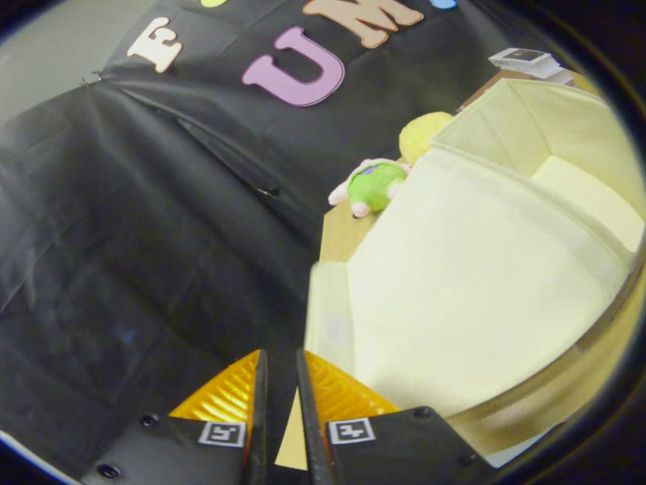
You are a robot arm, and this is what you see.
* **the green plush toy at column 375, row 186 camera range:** 0.519 metres
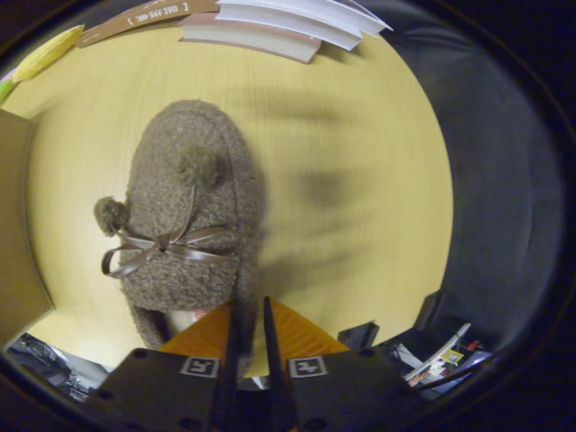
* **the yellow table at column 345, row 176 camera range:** 0.201 metres
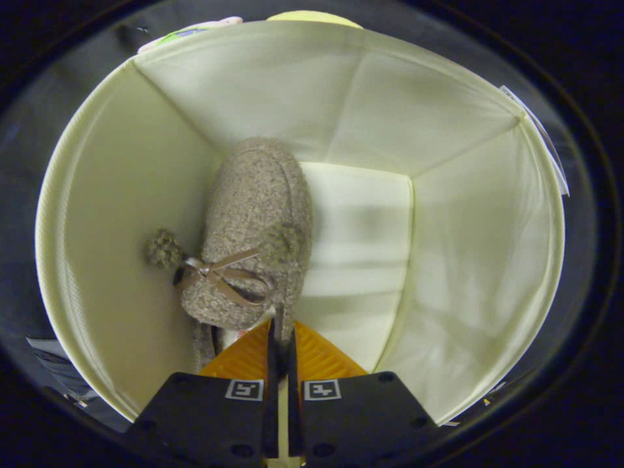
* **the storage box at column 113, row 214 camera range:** 0.066 metres
